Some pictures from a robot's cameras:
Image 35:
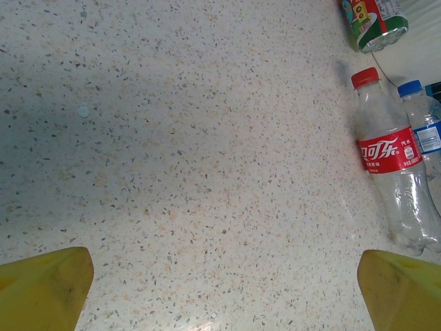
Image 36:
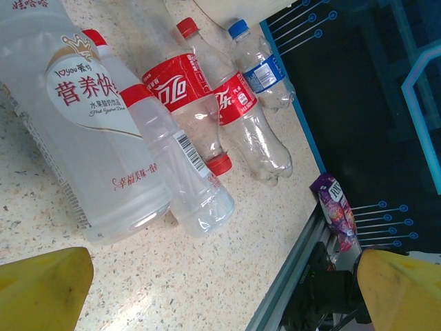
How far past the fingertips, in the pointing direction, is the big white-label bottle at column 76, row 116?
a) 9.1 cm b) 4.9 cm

a

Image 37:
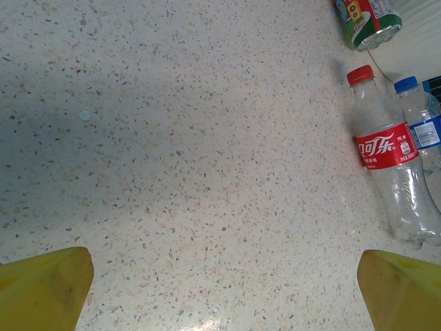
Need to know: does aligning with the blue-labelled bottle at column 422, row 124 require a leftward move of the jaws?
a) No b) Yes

a

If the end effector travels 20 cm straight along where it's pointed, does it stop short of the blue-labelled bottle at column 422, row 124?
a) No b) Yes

b

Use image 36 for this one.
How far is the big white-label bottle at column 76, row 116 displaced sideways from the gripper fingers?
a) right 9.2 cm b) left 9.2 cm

b

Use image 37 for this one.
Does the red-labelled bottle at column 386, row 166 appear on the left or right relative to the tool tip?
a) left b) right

b

